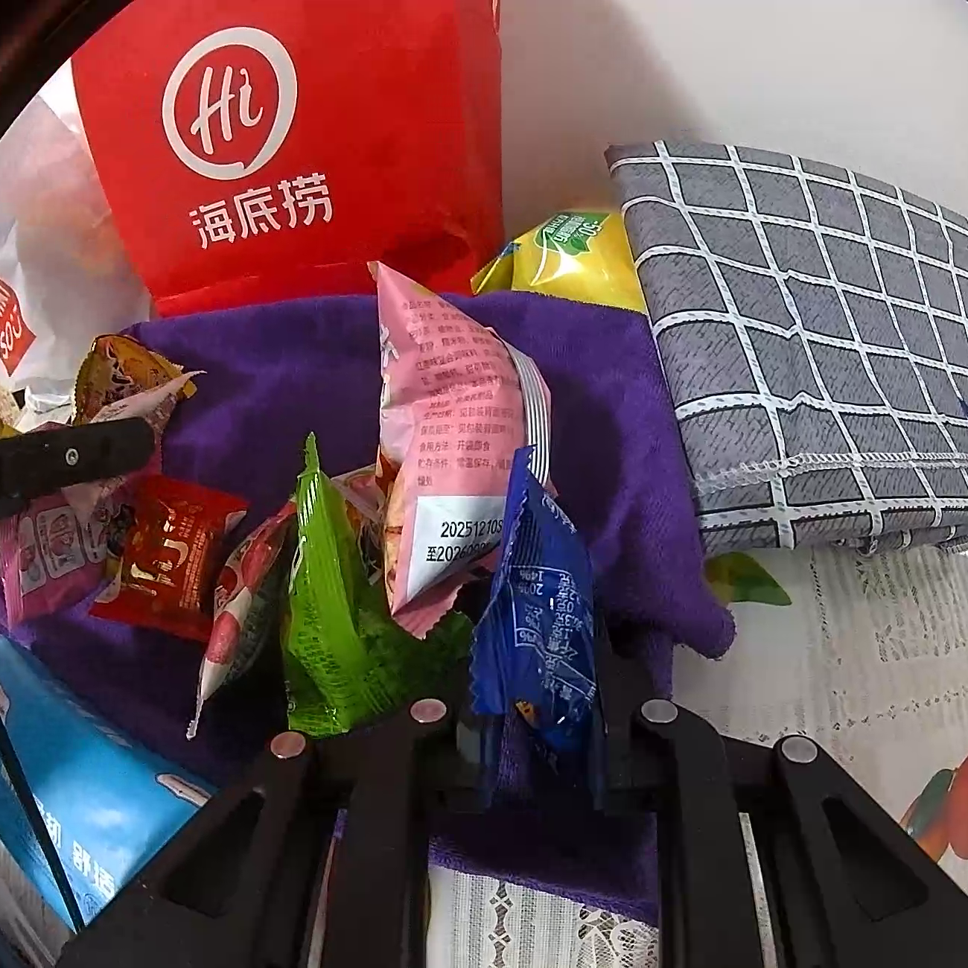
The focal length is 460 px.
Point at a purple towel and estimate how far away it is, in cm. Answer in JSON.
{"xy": [291, 371], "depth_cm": 20.7}
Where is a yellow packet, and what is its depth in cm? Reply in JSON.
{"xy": [576, 257], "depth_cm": 19.8}
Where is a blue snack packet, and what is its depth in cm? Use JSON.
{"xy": [531, 643], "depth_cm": 8.8}
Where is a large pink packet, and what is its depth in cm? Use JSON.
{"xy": [465, 397], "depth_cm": 10.8}
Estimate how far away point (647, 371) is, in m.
0.169
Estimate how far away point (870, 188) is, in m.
0.184
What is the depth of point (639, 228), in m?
0.185
